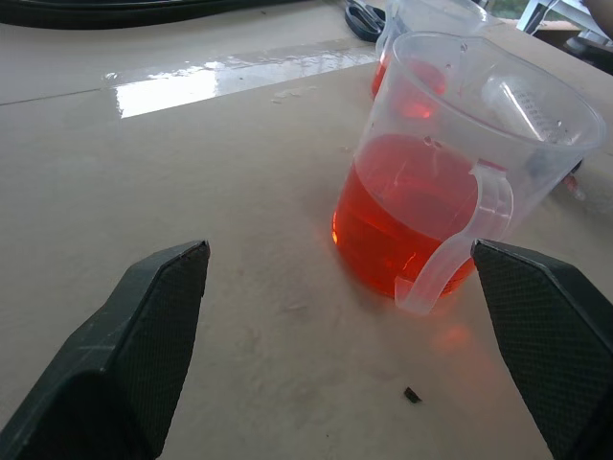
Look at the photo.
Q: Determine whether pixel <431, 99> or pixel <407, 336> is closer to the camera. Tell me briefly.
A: pixel <431, 99>
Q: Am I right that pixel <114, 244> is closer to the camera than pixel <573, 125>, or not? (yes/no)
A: No
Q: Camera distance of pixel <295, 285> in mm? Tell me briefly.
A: I'd estimate 171 mm.
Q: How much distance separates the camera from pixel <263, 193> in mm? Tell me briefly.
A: Roughly 207 mm.
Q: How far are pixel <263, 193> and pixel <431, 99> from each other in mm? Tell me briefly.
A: I'd say 107 mm.
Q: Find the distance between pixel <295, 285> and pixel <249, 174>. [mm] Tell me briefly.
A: It comes to 76 mm.
